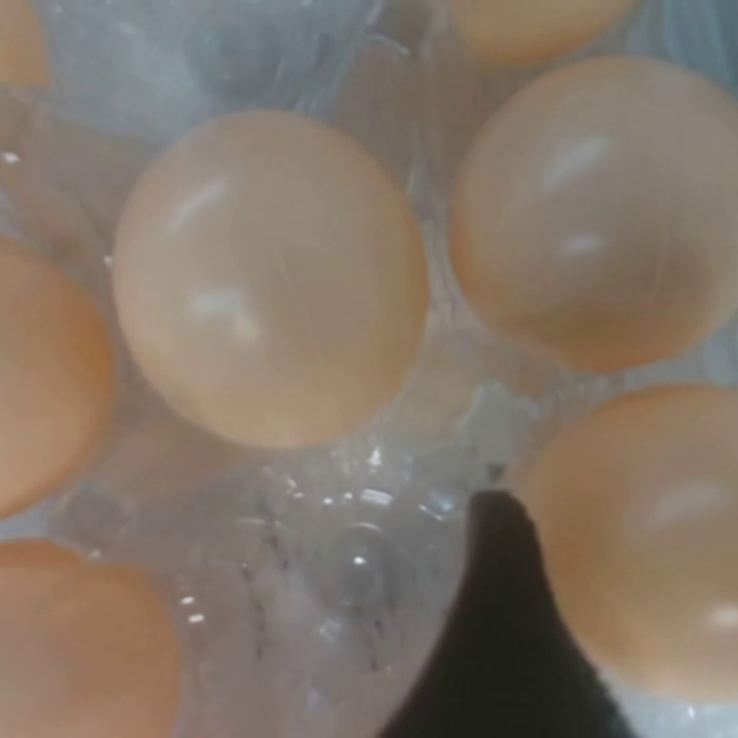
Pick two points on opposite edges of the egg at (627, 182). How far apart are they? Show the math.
Actual size: about 4.1 cm
Endpoints: (555, 355), (676, 67)
Size in pixels = sqrt((676 - 555)^2 + (355 - 67)^2) = 312 px
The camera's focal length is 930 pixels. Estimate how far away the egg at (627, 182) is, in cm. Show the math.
Depth = focal length * actual size / size in pixels = 930 * 4.1 / 312 = 12.2 cm
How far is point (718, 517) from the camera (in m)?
0.113
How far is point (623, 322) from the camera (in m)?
0.120
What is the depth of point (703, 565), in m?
0.113
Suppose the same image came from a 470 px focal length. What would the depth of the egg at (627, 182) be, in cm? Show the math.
Depth = focal length * actual size / size in pixels = 470 * 4.1 / 312 = 6.2 cm
